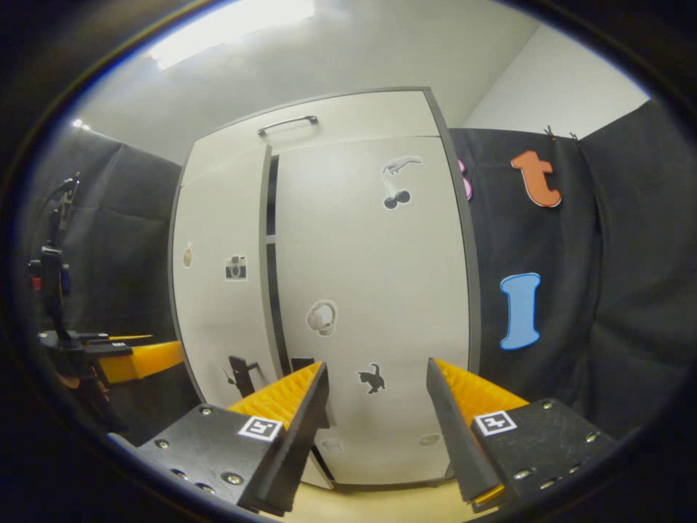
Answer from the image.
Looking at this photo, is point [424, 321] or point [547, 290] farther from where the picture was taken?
Point [547, 290].

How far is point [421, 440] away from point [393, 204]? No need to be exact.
415 millimetres.

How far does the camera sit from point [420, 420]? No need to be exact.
256 millimetres.

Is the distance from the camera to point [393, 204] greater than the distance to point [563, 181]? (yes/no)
No.

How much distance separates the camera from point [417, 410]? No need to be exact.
258 millimetres.

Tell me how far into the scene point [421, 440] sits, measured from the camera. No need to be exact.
253 millimetres.

